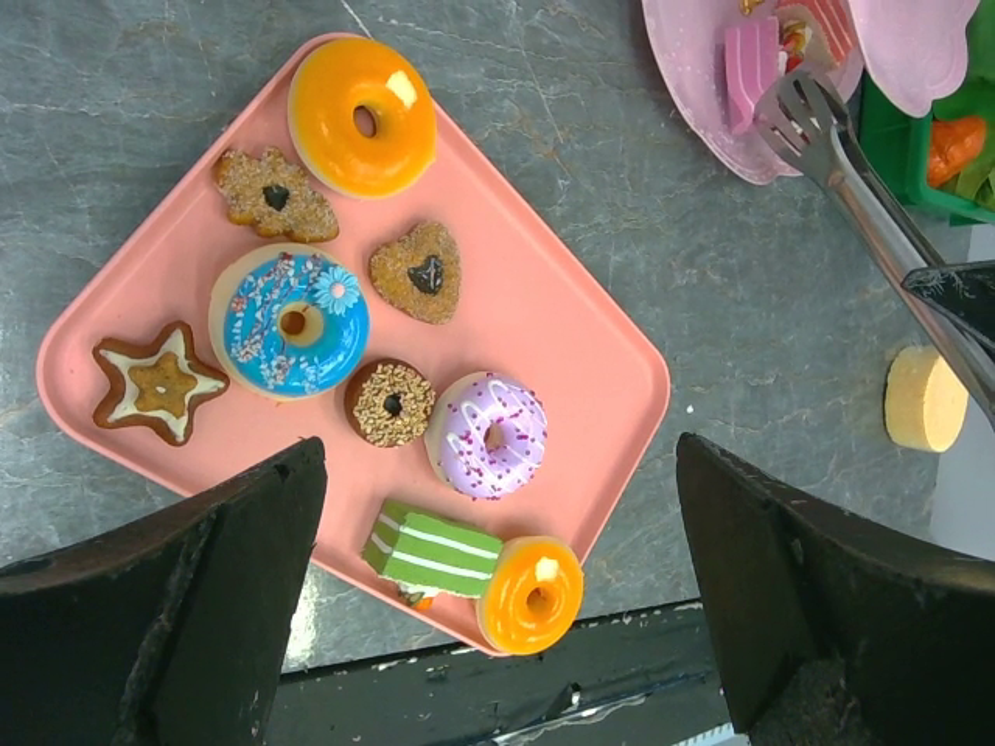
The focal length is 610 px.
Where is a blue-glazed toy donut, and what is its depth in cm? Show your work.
Pixel: (288, 317)
Edge pixels: (209, 321), (369, 321)
Size in pixels = 369 - 209 = 160 px
Real size ≈ 6.7 cm
Depth = focal length · real size / size in pixels = 610 · 6.7 / 160 = 25.5 cm
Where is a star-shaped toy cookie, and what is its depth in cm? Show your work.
Pixel: (160, 381)
Edge pixels: (160, 331), (160, 437)
Size in pixels = 437 - 331 = 106 px
Real size ≈ 4.4 cm
Depth = focal length · real size / size in pixels = 610 · 4.4 / 106 = 25.3 cm
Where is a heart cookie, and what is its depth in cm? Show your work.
Pixel: (415, 268)
Edge pixels: (399, 239), (447, 321)
Size in pixels = √((447 - 399)² + (321 - 239)²) = 95 px
Real size ≈ 4.9 cm
Depth = focal length · real size / size in pixels = 610 · 4.9 / 95 = 31.5 cm
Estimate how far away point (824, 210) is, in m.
0.535
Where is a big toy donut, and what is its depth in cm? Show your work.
Pixel: (361, 112)
Edge pixels: (361, 39), (361, 196)
Size in pixels = 196 - 39 = 157 px
Real size ≈ 6.7 cm
Depth = focal length · real size / size in pixels = 610 · 6.7 / 157 = 26.0 cm
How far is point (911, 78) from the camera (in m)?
0.377
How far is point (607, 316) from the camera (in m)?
0.396
